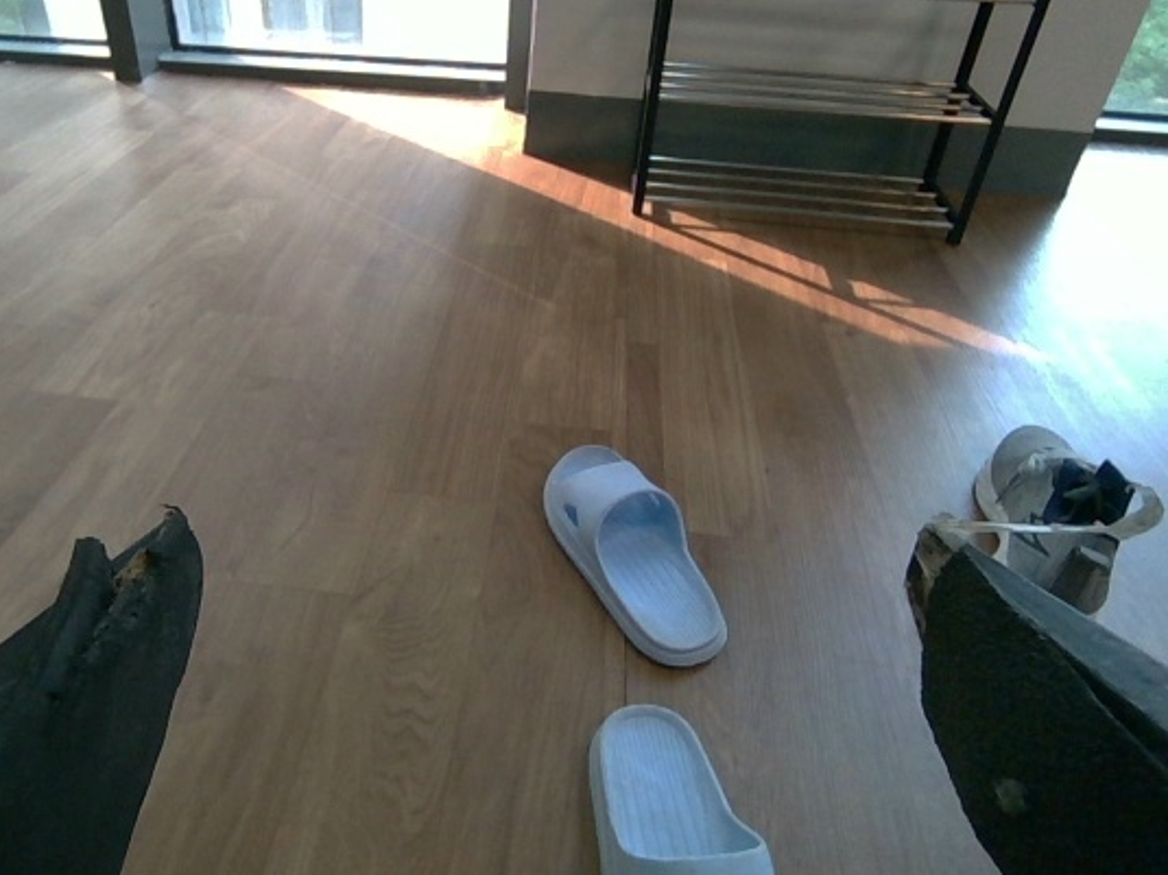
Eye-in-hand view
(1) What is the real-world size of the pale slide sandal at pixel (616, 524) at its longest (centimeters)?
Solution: 22.3 cm
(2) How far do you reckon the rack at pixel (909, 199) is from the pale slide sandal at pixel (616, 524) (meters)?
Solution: 0.958 m
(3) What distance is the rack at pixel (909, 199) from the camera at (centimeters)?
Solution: 140.8 cm
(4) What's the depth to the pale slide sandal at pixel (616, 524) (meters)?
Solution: 0.769 m
